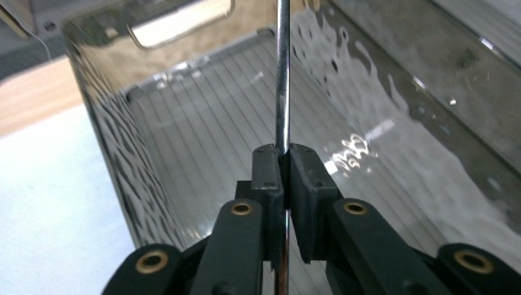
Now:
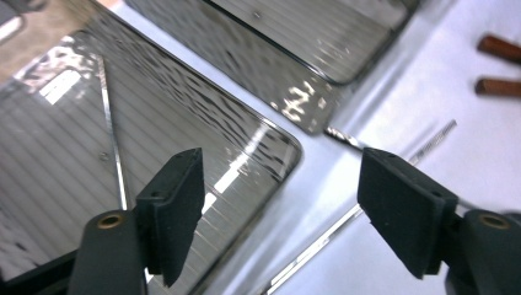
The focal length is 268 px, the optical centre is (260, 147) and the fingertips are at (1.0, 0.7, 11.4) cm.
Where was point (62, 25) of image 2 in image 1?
[258, 17]
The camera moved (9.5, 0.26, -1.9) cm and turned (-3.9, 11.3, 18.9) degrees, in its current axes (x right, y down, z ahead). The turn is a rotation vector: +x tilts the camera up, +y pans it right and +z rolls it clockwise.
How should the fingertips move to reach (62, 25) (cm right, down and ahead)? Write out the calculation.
In image 1: (258, 17)
Lens distortion: small
With the camera's turn undone = (258, 17) rotated by (3.9, -11.3, -18.9) degrees = (155, 6)
Shift in x = 155 − 62 = 93 px
Pixels from centre = 155 − 260 = -105 px
Depth = (focal length × move right − pixels from centre × move ahead) / shift = (268 × 9.5 − (-105) × (-1.9)) / 93 = (2546 − 199.5) / 93 = 2346.5 / 93 = 25.2 cm
Right of the camera ≈ -18.9 cm
Down from the camera ≈ -11.7 cm
From the fingertips = (right, down, depth) − fingertips = (-18.9, -11.7, 25.2) − (1.0, 0.7, 11.4) = (-19.9, -12.4, 13.8) cm
Between the fingers? no
